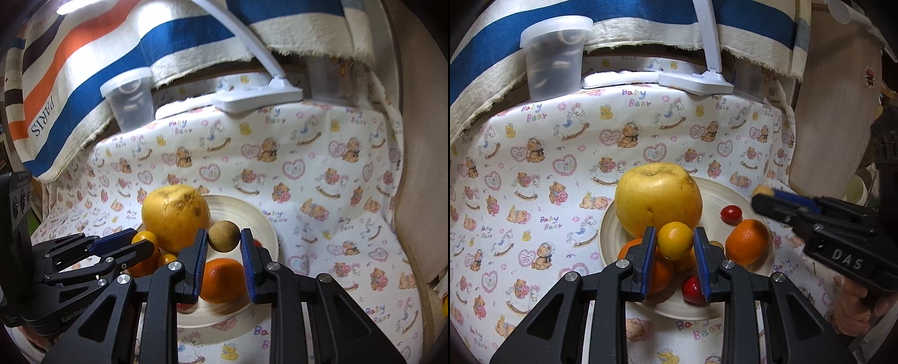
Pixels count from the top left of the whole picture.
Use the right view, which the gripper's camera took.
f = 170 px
Input: how far apart the small yellow citrus at (674, 240) and the plate at (733, 193)
Output: About 15.4 centimetres
Input: how far apart the spot at pixel (783, 58) and the spot at pixel (707, 155)
Output: About 22.8 centimetres
Input: how far apart the spot at pixel (766, 69) and the spot at pixel (676, 279)
Output: About 36.4 centimetres
Input: how far apart the spot at pixel (694, 298) and the spot at pixel (701, 330)
Output: About 4.1 centimetres
Input: What's the depth to the small yellow citrus at (674, 240)?
Output: About 11.5 centimetres
Input: The plate at (733, 193) is how far from the camera?
Output: About 23.9 centimetres
